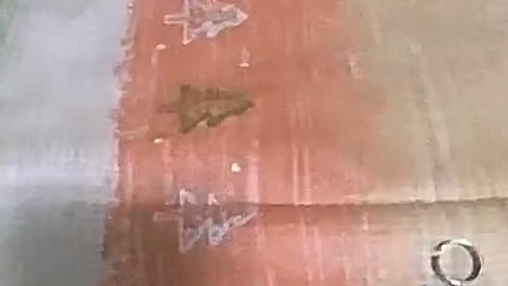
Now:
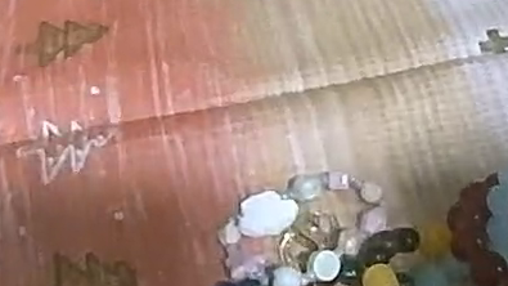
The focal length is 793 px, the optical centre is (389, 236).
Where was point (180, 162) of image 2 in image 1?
[315, 254]
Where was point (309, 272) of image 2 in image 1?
out of view
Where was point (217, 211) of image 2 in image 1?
out of view
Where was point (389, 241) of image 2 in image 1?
out of view
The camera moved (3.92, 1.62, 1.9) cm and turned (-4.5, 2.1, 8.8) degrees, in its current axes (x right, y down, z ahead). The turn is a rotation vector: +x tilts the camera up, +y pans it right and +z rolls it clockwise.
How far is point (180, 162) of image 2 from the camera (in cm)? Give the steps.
Match in image 1: (315, 254)
Lens distortion: too large to triangulate
Depth by eye ≈ 30.0 cm
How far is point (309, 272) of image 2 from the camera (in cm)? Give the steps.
Match in image 1: out of view, so can't triangulate
Depth by eye ≈ 27.9 cm
